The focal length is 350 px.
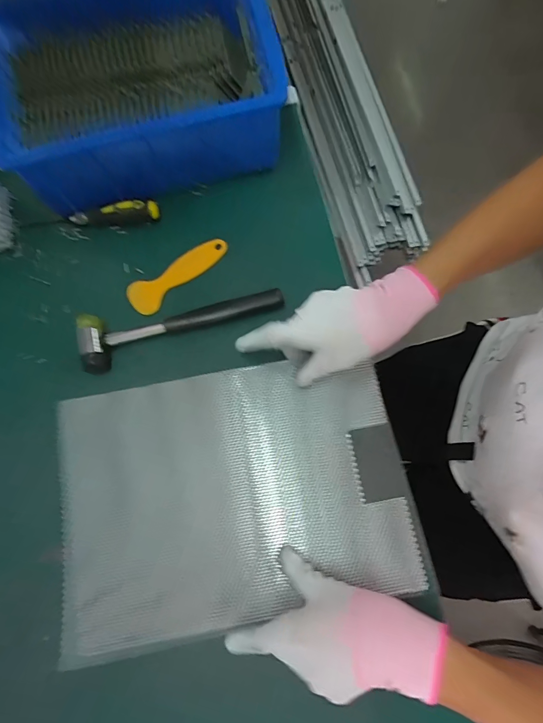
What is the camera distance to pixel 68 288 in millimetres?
424

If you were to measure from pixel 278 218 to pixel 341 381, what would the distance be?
230 mm

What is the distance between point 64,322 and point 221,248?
192 mm

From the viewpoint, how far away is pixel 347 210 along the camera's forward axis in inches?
24.53

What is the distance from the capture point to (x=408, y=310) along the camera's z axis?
1.019 feet

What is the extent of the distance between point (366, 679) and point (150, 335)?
14.63 inches

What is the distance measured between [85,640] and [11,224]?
448 mm

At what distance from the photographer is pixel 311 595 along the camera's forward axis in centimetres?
27.1

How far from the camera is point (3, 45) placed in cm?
46.0

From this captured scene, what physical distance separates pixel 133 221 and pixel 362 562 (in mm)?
449

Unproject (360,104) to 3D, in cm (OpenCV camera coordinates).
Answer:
(15.4, -42.0, 65.3)

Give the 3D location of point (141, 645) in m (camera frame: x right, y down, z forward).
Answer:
(-0.112, 0.248, 0.277)

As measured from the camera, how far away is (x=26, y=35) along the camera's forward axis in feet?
1.543

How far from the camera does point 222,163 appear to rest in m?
0.436

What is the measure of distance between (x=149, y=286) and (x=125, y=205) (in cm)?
9.3

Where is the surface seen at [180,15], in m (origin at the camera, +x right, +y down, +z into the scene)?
(-0.101, -0.390, 0.477)

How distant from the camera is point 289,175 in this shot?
1.549 feet

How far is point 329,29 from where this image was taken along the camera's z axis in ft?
2.361

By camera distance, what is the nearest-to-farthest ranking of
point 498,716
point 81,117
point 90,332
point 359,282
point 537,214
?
1. point 498,716
2. point 537,214
3. point 90,332
4. point 81,117
5. point 359,282

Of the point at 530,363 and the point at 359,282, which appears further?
the point at 359,282

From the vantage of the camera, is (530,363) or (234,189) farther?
(234,189)

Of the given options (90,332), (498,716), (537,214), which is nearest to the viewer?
(498,716)
